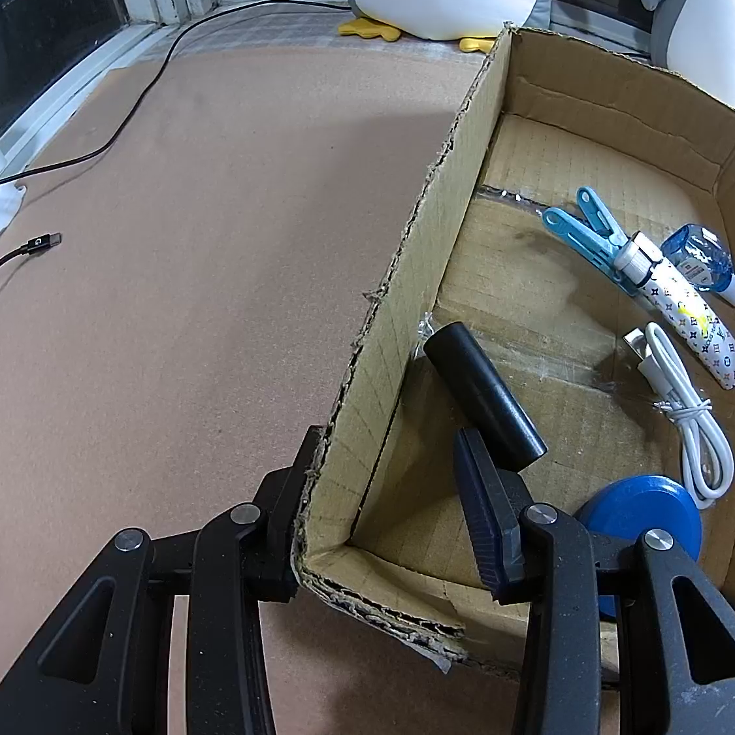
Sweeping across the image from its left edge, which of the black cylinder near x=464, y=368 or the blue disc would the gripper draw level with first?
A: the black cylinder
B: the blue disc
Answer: A
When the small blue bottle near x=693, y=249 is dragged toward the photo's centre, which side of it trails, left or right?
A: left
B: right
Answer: B
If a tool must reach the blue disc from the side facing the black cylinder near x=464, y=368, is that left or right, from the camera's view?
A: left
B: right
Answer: A
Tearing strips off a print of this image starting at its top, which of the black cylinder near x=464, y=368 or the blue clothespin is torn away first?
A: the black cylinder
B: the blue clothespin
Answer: B
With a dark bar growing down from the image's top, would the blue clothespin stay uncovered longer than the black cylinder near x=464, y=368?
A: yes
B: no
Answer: B
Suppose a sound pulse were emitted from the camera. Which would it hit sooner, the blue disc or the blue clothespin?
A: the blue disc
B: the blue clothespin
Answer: A
